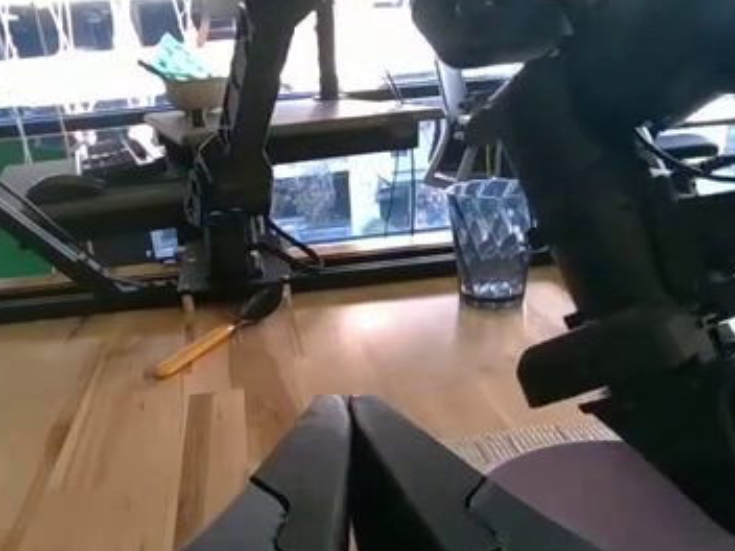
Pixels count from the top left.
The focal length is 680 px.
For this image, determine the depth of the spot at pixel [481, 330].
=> ~2.1 feet
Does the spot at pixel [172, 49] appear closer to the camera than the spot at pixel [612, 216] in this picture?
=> no
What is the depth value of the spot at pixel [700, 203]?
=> ~1.0 feet
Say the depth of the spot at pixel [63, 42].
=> ~10.3 feet
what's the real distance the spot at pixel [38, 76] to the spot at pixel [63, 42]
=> ~0.7 feet
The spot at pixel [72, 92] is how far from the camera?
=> ~10.5 feet
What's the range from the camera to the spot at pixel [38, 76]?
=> ~10.4 feet
